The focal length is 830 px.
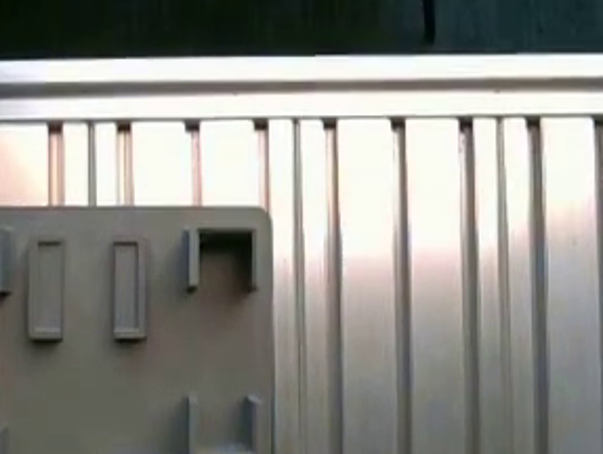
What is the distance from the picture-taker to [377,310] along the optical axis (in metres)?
0.486

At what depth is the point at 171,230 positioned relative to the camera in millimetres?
464

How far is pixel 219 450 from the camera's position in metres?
0.439

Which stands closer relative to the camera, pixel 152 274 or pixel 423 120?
pixel 152 274

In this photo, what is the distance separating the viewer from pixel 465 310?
1.620ft

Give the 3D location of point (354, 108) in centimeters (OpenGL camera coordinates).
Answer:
(2.8, 6.7, -49.8)

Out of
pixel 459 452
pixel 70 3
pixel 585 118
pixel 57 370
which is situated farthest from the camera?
pixel 70 3

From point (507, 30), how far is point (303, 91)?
0.942 meters

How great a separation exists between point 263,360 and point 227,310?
0.035 m

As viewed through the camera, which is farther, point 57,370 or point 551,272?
point 551,272

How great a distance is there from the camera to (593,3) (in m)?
1.385

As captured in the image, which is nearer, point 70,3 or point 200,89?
point 200,89

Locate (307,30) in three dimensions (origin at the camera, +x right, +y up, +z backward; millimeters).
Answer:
(5, 297, -1320)

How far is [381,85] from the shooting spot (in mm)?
502

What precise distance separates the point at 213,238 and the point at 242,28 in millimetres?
905

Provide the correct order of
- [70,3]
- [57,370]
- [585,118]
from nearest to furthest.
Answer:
[57,370] → [585,118] → [70,3]

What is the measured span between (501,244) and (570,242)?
1.59 inches

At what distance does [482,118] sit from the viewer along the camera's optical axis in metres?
0.509

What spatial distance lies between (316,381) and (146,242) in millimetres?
125

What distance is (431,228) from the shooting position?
49.7cm

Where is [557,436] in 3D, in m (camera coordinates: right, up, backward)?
(0.146, -0.121, -0.492)

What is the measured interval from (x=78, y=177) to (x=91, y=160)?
0.012m

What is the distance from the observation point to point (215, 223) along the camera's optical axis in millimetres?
468
